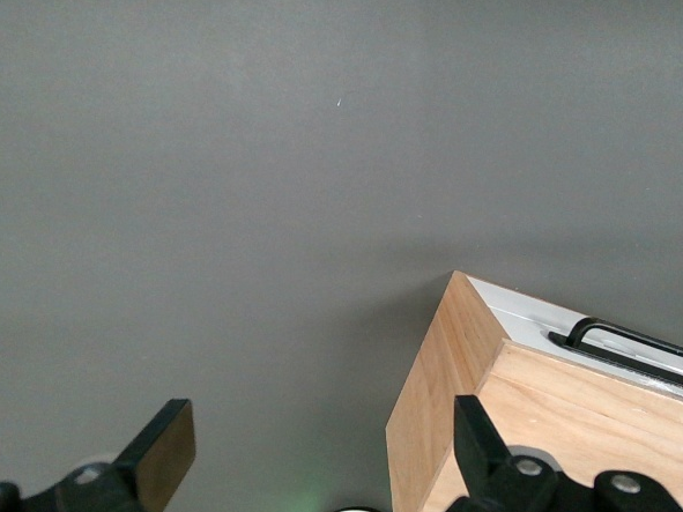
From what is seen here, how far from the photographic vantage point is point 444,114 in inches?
20.71

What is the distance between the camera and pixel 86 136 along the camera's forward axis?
0.548 metres

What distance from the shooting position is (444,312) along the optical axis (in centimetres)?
55.9

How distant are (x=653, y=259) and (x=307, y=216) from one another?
0.448 m

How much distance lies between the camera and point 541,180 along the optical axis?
1.780 ft

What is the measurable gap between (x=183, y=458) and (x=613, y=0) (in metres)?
0.603

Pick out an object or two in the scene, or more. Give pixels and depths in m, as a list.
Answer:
- handle (644, 351): 0.445 m

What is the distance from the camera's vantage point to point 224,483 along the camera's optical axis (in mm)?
680

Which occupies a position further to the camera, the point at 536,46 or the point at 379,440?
the point at 379,440

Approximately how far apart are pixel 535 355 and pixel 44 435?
69.3cm

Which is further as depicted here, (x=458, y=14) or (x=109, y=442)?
(x=109, y=442)

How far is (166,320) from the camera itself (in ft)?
2.001

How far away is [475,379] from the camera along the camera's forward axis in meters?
0.404

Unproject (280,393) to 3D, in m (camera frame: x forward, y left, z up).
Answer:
(0.634, 0.086, -0.194)

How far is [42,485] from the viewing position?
2.267ft

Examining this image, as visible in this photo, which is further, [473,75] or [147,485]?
[473,75]

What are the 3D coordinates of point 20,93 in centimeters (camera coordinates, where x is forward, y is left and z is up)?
(53.7, 38.0, 19.3)

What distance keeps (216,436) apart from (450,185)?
1.591 ft
